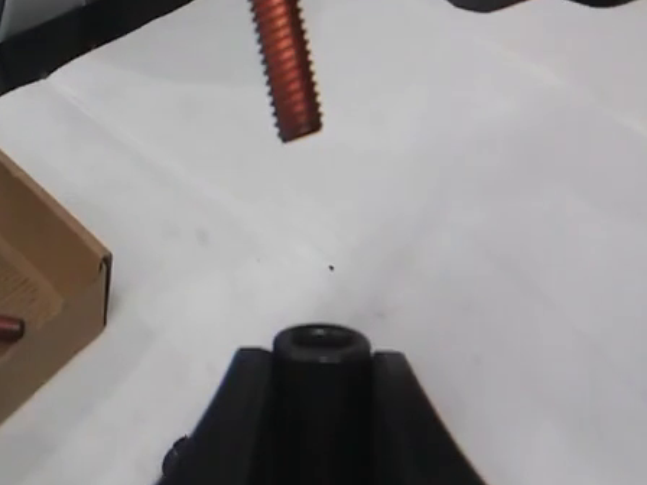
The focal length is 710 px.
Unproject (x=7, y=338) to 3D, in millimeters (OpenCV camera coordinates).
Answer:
(-149, 45, 340)

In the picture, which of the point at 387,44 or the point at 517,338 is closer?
the point at 517,338

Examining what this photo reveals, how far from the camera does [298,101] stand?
0.121 metres

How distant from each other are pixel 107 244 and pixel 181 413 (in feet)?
0.386

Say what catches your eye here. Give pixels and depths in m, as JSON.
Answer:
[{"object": "black sleeve", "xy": [319, 433], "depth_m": 0.104}]

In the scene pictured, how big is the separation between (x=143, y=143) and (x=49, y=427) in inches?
8.38

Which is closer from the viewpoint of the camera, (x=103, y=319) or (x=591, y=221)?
(x=103, y=319)

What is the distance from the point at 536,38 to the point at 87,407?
491mm

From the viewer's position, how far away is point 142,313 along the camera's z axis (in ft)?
1.223

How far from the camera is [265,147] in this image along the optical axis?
1.611ft

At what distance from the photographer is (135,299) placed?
0.378m

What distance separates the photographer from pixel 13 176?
35.7 cm

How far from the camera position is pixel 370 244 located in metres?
0.443

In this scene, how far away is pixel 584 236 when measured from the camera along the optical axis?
0.485 metres

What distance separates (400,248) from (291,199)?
7.7 cm

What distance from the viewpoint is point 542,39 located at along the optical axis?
24.55 inches

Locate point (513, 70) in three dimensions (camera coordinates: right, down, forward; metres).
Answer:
(0.172, -0.156, 0.640)

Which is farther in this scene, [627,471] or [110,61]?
[110,61]
